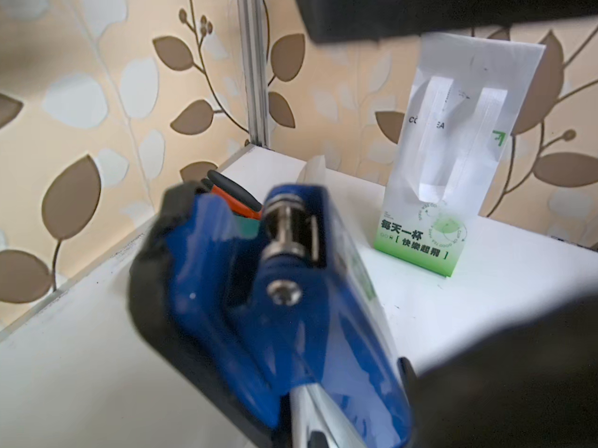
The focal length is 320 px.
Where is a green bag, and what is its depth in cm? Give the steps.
Position in the image: (452, 152)
Opposite edges: (402, 126), (499, 163)
Size in the image = sqrt((499 - 402)**2 + (163 - 126)**2) = 104 px
True size ~ 12.0 cm
Depth = focal length * true size / size in the image = 320 * 12.0 / 104 = 36.9 cm
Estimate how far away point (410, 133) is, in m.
0.386
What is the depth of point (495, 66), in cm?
32.3
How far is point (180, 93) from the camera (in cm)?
53.7
